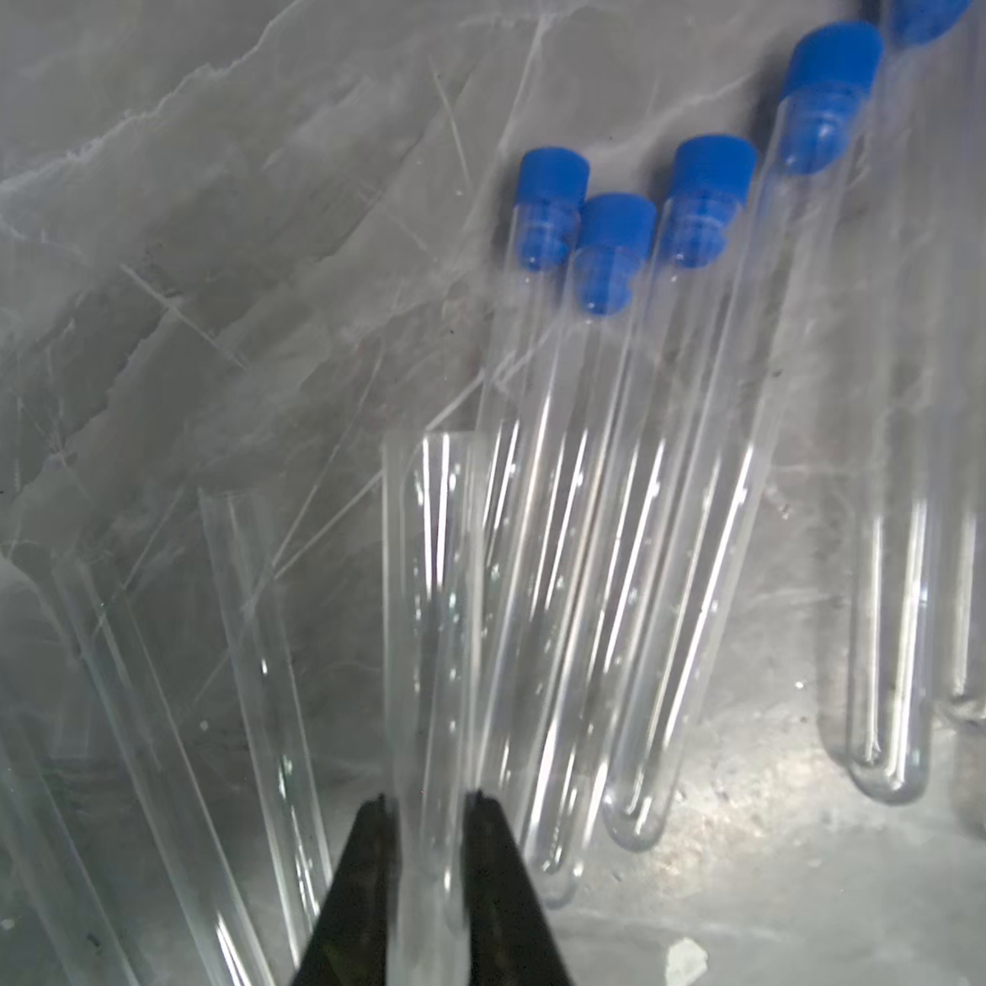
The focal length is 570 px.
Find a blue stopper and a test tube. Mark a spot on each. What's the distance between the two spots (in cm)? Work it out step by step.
Blue stopper: pixel (615, 215), depth ~ 12.0 cm
Test tube: pixel (834, 54), depth ~ 10.5 cm
Gap in the image plane ~ 4.2 cm
Depth gap = 12.0 - 10.5 = 1.5 cm
Total distance = sqrt(gap in the image plane**2 + depth gap**2) = sqrt(4.2**2 + 1.5**2) = 4.5 cm
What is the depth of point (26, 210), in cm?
17.2
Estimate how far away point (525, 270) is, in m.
0.133
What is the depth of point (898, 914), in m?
0.118
